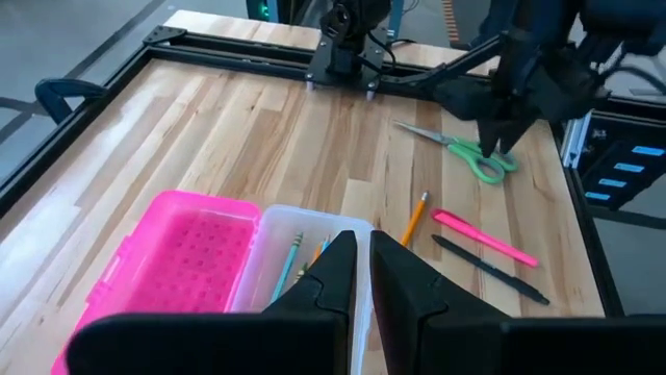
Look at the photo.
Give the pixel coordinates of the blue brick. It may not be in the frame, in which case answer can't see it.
can't see it
I'd like the distance from the camera to the surface at (x=278, y=183). No need to be exact. Spell it out.
forty-eight centimetres
From this vantage point, how far off is the surface at (x=261, y=59)? No need to be exact. Spell it out.
sixty-four centimetres
